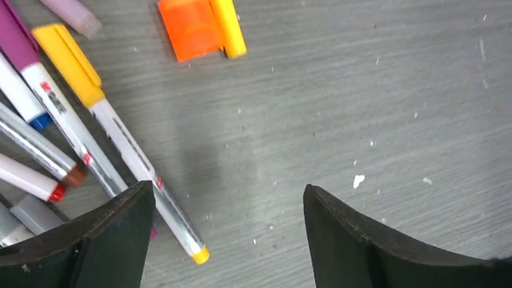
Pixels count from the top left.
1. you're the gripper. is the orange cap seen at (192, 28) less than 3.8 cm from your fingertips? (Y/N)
N
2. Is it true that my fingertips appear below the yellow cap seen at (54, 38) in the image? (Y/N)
Y.
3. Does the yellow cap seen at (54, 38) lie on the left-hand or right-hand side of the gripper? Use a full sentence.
To reach the yellow cap seen at (54, 38), the hand has to go left.
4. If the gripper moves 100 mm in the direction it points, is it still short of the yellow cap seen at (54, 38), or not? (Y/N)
N
